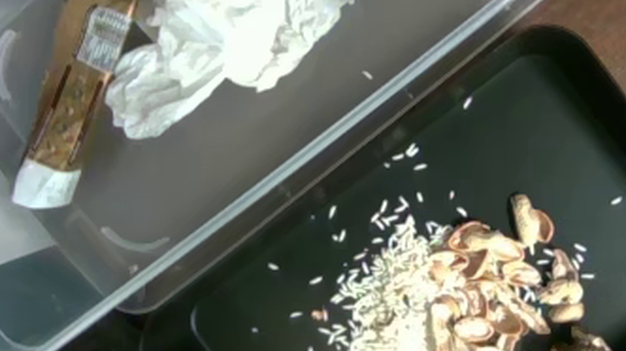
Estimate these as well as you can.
Question: What's the z-distance of point 608,350 from the camera?
(A) 11.7 inches
(B) 54.8 inches
(C) 25.3 inches
Answer: A

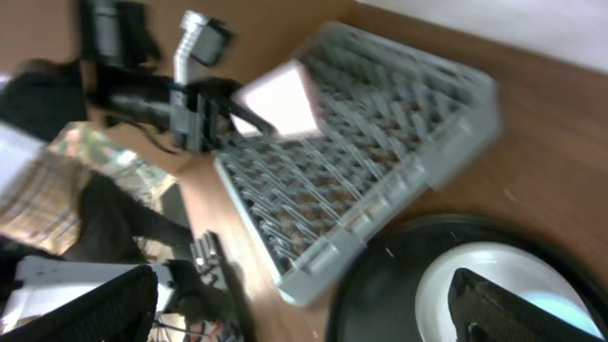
Question: What's the z-distance of point 139,289 from the camera?
(A) 1.5 inches
(B) 3.4 inches
(C) 2.3 inches
(D) 5.0 inches
Answer: B

